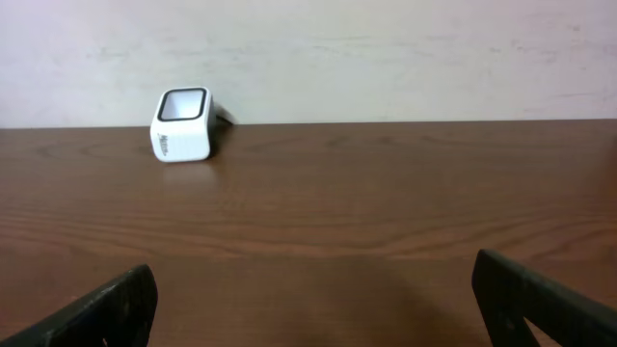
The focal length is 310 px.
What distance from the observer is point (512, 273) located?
7.6cm

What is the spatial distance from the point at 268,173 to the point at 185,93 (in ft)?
0.652

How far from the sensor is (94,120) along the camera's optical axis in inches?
24.26

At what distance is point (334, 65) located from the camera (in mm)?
534

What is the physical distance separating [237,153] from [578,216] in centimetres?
44.5

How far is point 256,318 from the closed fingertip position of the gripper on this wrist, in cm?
18.7

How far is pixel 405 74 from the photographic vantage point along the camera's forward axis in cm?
53.5

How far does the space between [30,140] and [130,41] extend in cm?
27.7

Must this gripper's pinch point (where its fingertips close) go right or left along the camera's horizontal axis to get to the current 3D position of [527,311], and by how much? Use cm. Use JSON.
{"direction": "right", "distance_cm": 5.0}

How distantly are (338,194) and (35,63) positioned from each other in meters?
0.604

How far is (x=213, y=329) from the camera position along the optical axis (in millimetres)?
251

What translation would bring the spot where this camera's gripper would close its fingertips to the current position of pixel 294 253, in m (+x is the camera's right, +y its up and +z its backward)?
(-0.011, -0.047, -0.221)

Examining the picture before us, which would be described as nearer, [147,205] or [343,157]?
[147,205]

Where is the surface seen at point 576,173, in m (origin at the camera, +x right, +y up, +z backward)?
(0.355, -0.001, -0.406)

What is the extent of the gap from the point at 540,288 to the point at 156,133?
479mm

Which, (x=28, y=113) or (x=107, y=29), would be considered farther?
(x=28, y=113)

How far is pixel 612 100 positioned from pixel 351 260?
0.578 m

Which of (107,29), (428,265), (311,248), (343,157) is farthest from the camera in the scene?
(107,29)

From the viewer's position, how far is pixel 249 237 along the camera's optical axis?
0.339m

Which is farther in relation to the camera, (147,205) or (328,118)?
(328,118)

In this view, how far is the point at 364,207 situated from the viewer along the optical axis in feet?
1.214

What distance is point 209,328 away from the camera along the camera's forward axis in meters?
0.252

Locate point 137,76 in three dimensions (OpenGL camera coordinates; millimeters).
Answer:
(-306, 174, -564)

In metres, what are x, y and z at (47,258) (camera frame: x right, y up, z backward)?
(-0.272, -0.091, -0.326)

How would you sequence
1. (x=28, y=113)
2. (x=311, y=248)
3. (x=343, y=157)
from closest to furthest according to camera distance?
1. (x=311, y=248)
2. (x=343, y=157)
3. (x=28, y=113)

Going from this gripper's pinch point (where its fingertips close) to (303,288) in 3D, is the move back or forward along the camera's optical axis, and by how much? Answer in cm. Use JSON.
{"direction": "forward", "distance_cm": 18.4}

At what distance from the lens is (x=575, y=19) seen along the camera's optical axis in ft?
1.564
